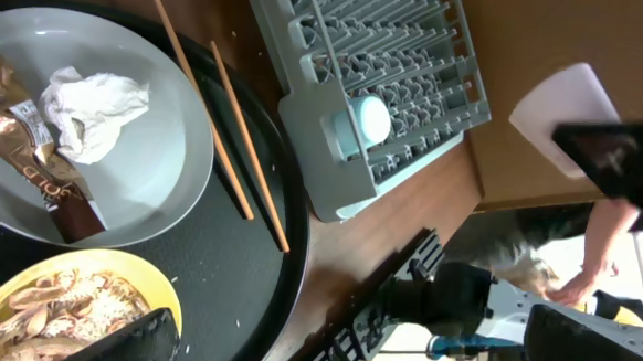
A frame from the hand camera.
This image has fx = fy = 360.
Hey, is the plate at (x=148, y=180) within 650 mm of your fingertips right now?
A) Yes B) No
A) Yes

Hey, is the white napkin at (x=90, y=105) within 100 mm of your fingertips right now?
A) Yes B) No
B) No

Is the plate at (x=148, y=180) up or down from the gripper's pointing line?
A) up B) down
B) down

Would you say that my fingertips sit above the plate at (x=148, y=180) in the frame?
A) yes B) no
B) no

